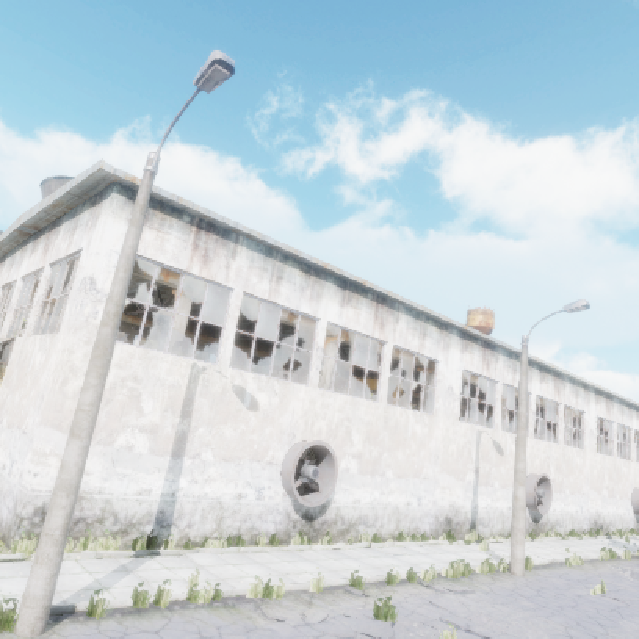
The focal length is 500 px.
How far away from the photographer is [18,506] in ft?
41.2

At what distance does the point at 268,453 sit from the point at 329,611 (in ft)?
20.0

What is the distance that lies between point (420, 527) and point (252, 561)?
10.4m

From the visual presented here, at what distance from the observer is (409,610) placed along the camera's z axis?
43.6 feet

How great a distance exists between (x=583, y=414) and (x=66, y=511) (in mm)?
36376

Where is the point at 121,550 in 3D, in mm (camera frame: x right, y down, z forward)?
(-5394, 6217, 13787)

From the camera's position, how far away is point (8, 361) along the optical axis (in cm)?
1760

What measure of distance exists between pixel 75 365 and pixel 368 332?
11.9 meters

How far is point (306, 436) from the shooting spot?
736 inches

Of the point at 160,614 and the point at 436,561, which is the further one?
the point at 436,561

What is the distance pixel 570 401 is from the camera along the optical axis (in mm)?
35130

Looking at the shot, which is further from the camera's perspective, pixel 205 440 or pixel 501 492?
pixel 501 492

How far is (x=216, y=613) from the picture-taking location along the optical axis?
35.4 feet

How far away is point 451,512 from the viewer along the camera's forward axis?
24740 mm

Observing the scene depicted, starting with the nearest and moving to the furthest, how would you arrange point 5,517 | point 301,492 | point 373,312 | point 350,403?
point 5,517 < point 301,492 < point 350,403 < point 373,312

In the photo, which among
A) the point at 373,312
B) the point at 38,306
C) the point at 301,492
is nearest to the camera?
the point at 38,306

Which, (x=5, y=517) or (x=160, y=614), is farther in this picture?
(x=5, y=517)

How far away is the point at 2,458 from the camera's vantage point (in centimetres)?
1478

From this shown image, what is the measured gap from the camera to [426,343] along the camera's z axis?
2422cm

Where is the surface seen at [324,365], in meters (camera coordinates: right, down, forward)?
(0.19, 2.13, 23.77)

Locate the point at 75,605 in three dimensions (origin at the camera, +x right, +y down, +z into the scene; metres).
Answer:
(-4.55, 5.29, 9.52)

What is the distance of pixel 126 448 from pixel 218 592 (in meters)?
4.74

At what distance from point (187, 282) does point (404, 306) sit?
32.7 ft
